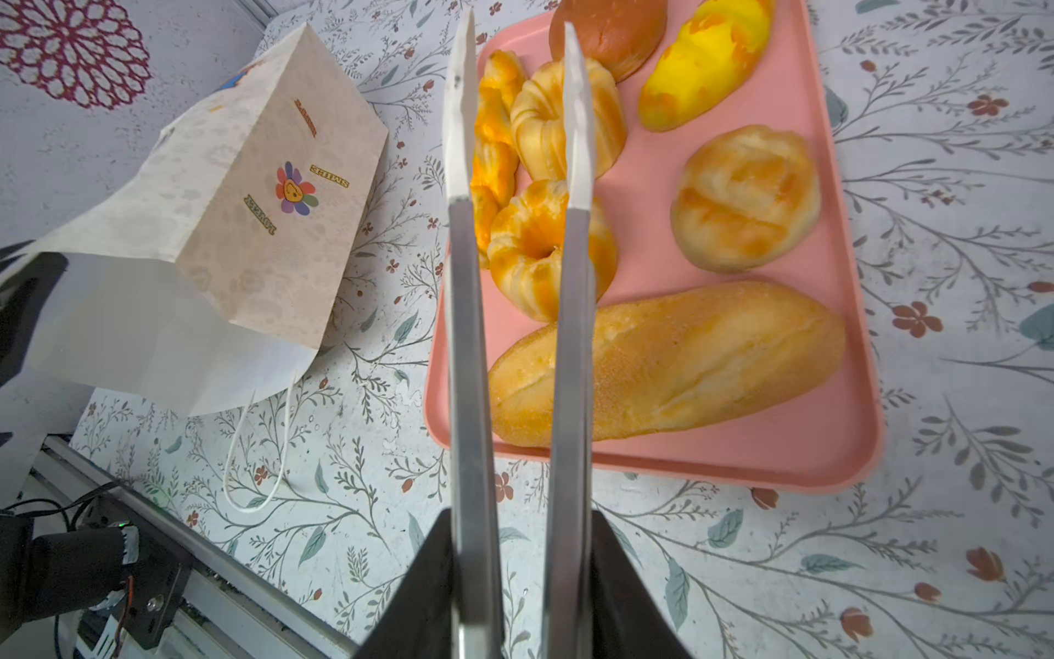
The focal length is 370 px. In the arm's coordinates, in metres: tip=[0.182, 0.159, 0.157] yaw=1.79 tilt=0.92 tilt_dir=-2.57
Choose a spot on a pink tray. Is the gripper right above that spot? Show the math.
Pink tray: at (799, 445)
Going straight down, the gripper lands at: (519, 531)
Offset right in the picture ≈ 0.094 m
Offset up in the picture ≈ 0.025 m
Picture right, in the arm's axes = (cos(yaw), sin(yaw)) = (cos(1.79), sin(1.79)) = (-0.217, 0.976)
Picture up, in the arm's axes = (-sin(yaw), cos(yaw)) = (-0.976, -0.217)
Move = offset right × picture right + offset up × picture up = 0.094 × (-0.217, 0.976) + 0.025 × (-0.976, -0.217) = (-0.045, 0.086) m
Goal = tip + move = (0.182, 0.159) + (-0.045, 0.086) = (0.137, 0.245) m
Length of the move = √((-0.045)² + 0.086²) = 0.097 m
Lined up (within 0.02 m)? 0.097 ≥ 0.02, so no
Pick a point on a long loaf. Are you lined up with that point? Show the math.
Long loaf: at (667, 360)
Going straight down, the gripper lands at: (519, 531)
Offset right in the picture ≈ 0.037 m
Offset up in the picture ≈ 0.061 m
Picture right, in the arm's axes = (cos(yaw), sin(yaw)) = (cos(1.79), sin(1.79)) = (-0.217, 0.976)
Picture up, in the arm's axes = (-sin(yaw), cos(yaw)) = (-0.976, -0.217)
Move = offset right × picture right + offset up × picture up = 0.037 × (-0.217, 0.976) + 0.061 × (-0.976, -0.217) = (-0.068, 0.023) m
Goal = tip + move = (0.182, 0.159) + (-0.068, 0.023) = (0.114, 0.182) m
Length of the move = √((-0.068)² + 0.023²) = 0.072 m
Lined up (within 0.02 m)? 0.072 ≥ 0.02, so no
